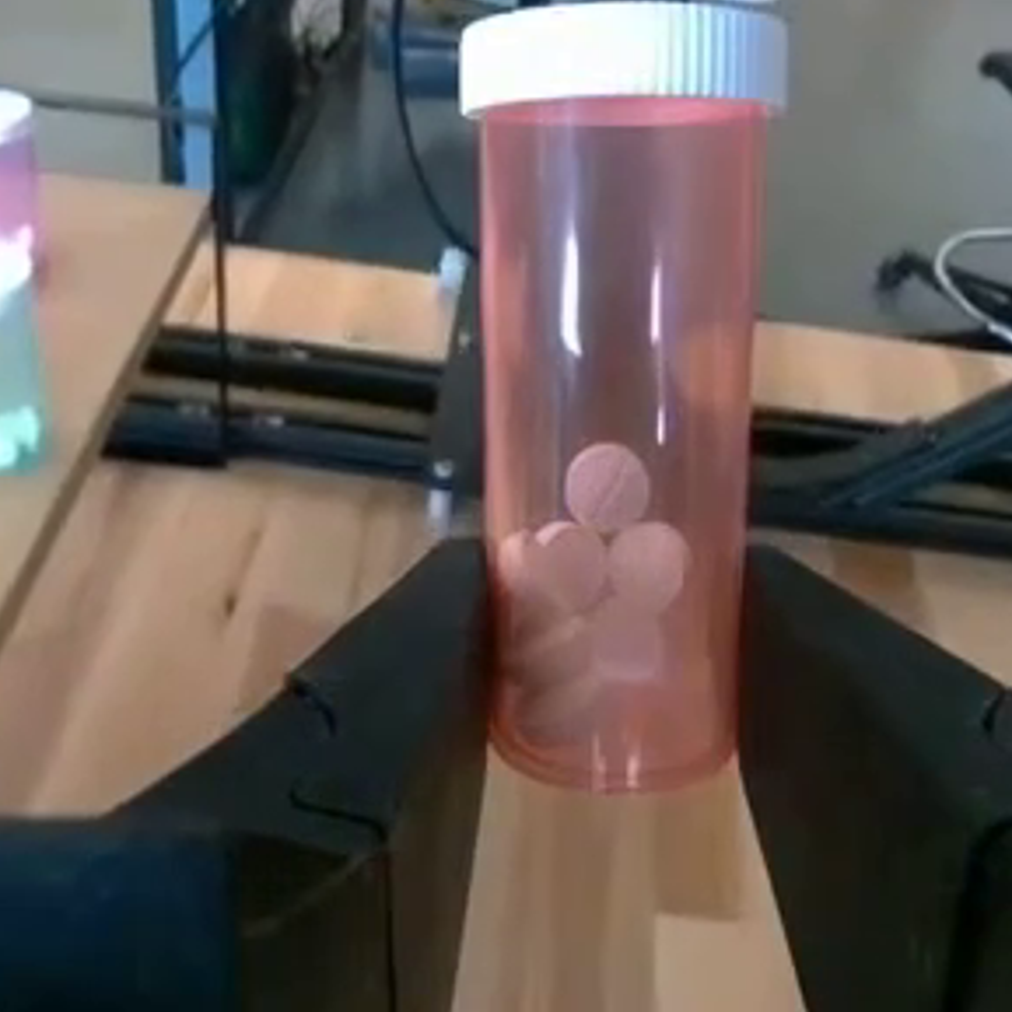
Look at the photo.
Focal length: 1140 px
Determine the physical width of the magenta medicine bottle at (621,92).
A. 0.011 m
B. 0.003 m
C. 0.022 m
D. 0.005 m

C. 0.022 m

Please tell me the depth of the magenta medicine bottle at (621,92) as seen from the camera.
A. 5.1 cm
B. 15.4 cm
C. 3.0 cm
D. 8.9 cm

D. 8.9 cm

